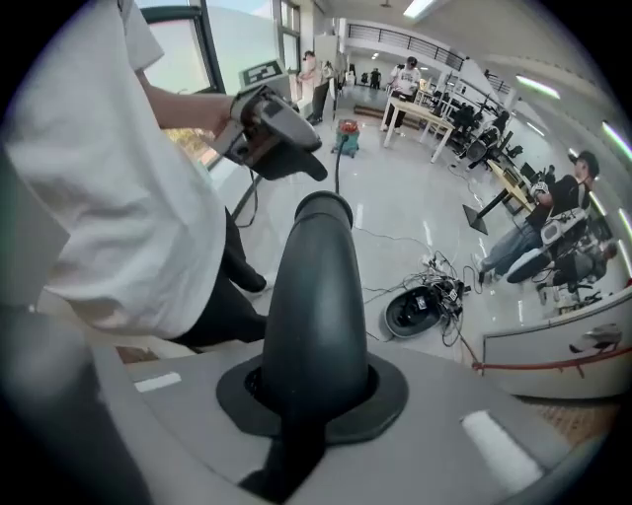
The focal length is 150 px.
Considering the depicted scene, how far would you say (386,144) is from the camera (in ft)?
6.440

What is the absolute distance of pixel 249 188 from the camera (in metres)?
1.506

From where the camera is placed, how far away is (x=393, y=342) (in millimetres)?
894

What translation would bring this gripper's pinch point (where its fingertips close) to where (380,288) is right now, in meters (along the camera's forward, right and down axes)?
(0.968, 0.506, 0.187)

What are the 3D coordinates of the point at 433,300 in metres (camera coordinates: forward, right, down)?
(0.886, 0.843, 0.310)

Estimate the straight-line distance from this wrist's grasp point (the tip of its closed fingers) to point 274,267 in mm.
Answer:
1128

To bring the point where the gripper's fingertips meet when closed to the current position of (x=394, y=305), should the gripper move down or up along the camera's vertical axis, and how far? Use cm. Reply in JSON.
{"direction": "down", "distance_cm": 29.5}

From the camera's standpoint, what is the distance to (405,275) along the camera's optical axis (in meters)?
1.110

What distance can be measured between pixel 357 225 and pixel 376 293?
2.063 feet

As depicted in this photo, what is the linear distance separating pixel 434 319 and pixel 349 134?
85.10 inches

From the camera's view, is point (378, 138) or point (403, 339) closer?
point (403, 339)

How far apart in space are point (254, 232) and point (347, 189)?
1.067 m

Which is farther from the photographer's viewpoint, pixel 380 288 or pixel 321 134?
pixel 321 134

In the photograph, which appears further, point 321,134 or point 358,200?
point 321,134

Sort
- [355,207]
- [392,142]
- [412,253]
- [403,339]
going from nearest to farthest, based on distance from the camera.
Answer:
[403,339]
[412,253]
[355,207]
[392,142]

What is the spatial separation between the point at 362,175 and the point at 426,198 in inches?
32.87

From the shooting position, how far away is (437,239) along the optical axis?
1.261 meters

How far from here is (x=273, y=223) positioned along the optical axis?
1.364 metres

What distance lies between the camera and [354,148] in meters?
1.761

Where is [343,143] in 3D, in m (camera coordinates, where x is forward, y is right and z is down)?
(1.583, 0.346, -1.423)

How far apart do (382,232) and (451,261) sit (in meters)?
0.765

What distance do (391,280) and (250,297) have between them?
3.689ft

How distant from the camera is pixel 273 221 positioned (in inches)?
54.03

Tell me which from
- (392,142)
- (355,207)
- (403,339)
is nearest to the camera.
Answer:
(403,339)

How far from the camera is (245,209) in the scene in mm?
1444

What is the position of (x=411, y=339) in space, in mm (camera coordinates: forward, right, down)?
(896, 699, 604)

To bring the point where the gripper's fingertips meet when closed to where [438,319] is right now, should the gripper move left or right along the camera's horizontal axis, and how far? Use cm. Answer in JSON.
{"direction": "right", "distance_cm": 87.5}
